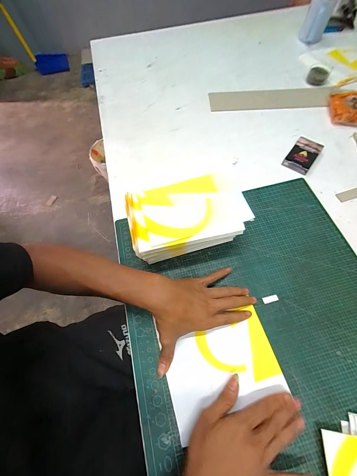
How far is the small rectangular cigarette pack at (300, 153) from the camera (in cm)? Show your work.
Edges: (312, 141), (292, 170)
Real size ≈ 8.7 cm
Apparent size = √((312 - 292)² + (170 - 141)²) = 35 px
Focal length ≈ 210 px
Distance = focal length × real size / apparent size = 210 × 8.7 / 35 = 52.2 cm
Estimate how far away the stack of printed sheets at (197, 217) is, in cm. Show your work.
Edges: (129, 232), (245, 199)
Real size ≈ 23.1 cm
Apparent size = √((245 - 129)² + (232 - 199)²) = 121 px
Distance = focal length × real size / apparent size = 210 × 23.1 / 121 = 40.1 cm
